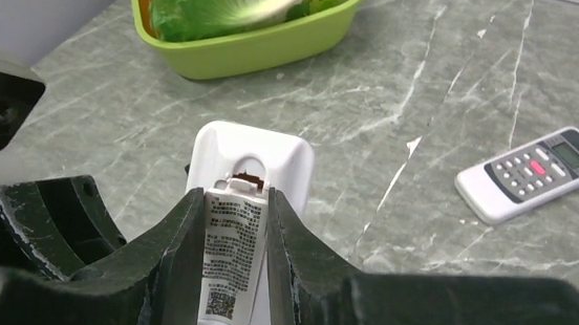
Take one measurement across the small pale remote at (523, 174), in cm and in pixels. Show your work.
Real size ~ 5.6 cm
Edge pixels: (513, 150), (537, 206)
Size in the image = sqrt((537 - 513)**2 + (206 - 150)**2) = 61 px
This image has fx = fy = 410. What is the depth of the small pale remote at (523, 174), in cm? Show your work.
Depth = focal length * real size / size in the image = 410 * 5.6 / 61 = 37.6 cm
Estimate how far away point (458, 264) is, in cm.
34.9
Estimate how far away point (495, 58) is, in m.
0.475
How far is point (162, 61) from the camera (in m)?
0.553
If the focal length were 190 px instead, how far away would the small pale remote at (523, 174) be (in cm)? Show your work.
Depth = focal length * real size / size in the image = 190 * 5.6 / 61 = 17.4 cm
